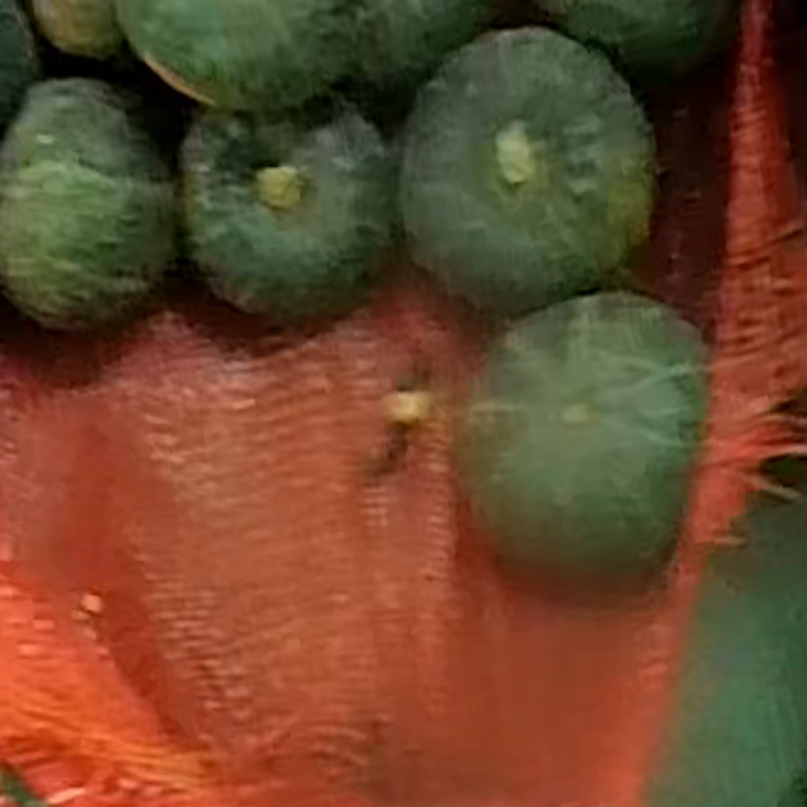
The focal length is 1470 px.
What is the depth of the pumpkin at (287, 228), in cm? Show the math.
Endpoints: (292, 114), (290, 325)
Real size ≈ 8.9 cm
Apparent size = √((292 − 290)² + (325 − 114)²) = 211 px
Depth = focal length × real size / apparent size = 1470 × 8.9 / 211 = 62.0 cm
